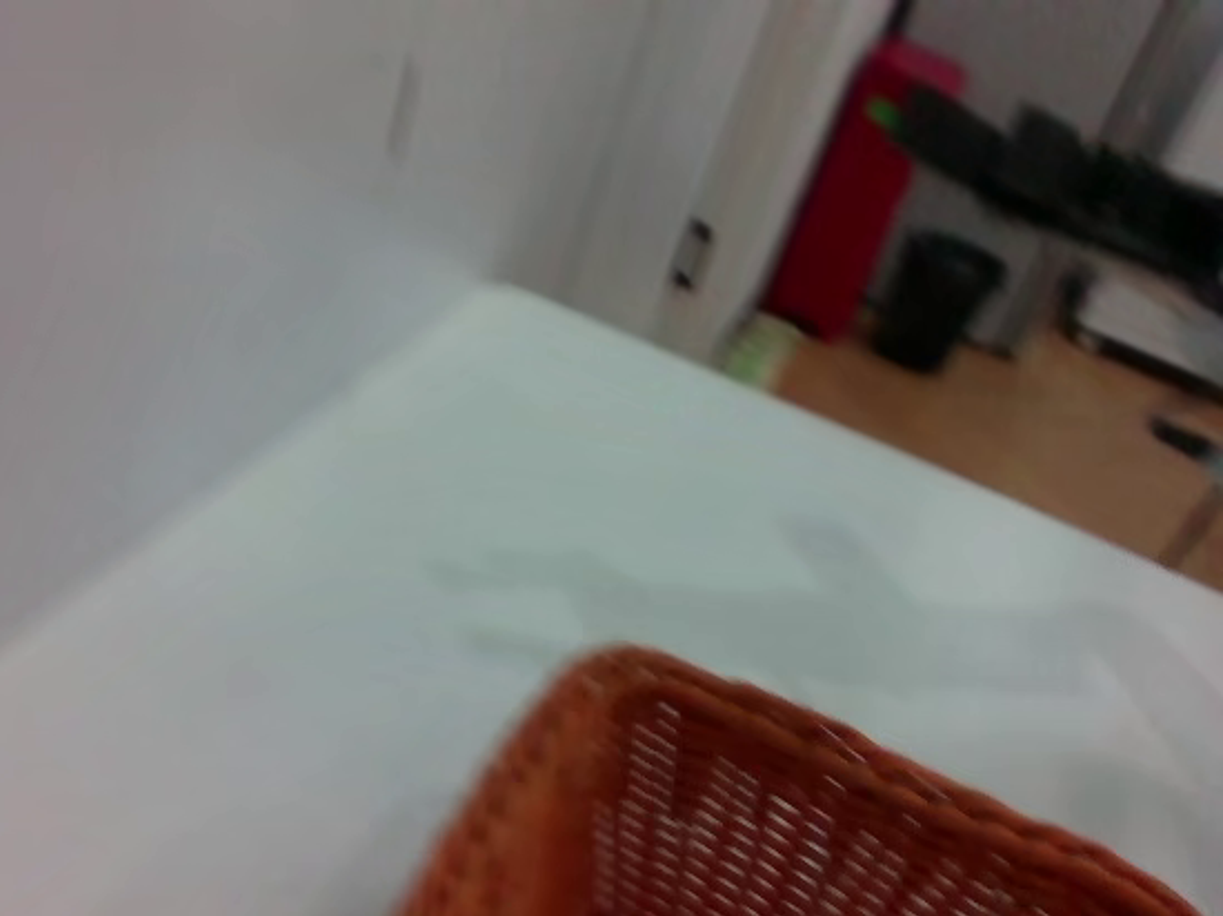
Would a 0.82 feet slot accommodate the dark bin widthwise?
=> Yes
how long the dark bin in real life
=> 0.9 feet
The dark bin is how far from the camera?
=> 8.8 feet
